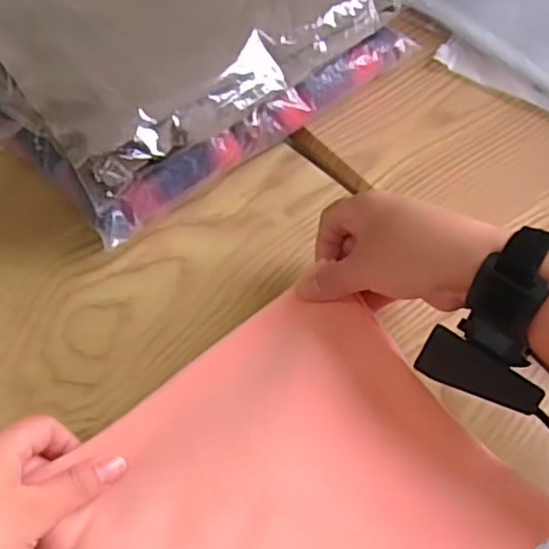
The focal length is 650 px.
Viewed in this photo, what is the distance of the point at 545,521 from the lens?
1.016 ft

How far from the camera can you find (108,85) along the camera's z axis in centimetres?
43.8

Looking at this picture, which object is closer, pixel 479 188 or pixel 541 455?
pixel 541 455

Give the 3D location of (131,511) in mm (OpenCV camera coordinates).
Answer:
(-69, 118, 329)

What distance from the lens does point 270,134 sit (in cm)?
49.2

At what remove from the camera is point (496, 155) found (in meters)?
0.487

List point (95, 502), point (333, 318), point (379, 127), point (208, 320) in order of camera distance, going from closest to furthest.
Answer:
1. point (95, 502)
2. point (333, 318)
3. point (208, 320)
4. point (379, 127)

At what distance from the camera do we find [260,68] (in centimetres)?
46.3

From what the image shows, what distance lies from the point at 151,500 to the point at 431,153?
1.040 feet

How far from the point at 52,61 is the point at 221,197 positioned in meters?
0.129

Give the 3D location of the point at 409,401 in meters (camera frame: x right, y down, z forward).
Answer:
(0.077, 0.072, 0.360)

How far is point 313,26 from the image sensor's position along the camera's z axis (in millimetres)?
478

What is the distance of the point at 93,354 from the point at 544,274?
0.281 m

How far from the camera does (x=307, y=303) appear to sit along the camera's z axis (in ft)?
1.316

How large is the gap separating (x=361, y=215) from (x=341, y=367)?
0.089 m

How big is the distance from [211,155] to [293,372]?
177 millimetres

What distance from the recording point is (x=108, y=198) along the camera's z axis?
42.0 centimetres

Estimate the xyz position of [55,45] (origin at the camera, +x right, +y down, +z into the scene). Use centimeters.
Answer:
(-13.2, -14.0, 46.4)

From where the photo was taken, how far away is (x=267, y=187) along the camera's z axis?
0.498 meters

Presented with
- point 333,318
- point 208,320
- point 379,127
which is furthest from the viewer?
point 379,127

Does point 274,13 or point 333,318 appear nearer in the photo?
point 333,318

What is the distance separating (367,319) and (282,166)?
6.34 inches
